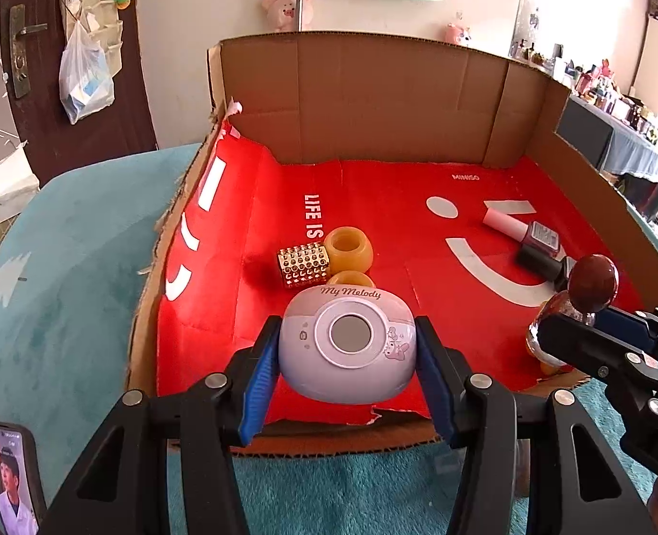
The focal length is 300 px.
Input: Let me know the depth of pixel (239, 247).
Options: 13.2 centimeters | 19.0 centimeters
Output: 19.0 centimeters
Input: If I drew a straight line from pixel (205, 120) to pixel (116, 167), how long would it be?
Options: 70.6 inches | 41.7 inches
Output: 41.7 inches
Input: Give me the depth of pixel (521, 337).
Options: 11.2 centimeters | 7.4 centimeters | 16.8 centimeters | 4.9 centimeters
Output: 16.8 centimeters
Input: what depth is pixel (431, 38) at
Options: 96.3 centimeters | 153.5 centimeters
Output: 96.3 centimeters
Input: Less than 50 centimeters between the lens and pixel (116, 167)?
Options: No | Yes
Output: Yes
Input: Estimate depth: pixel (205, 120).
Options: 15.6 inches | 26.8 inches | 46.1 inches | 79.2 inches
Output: 46.1 inches
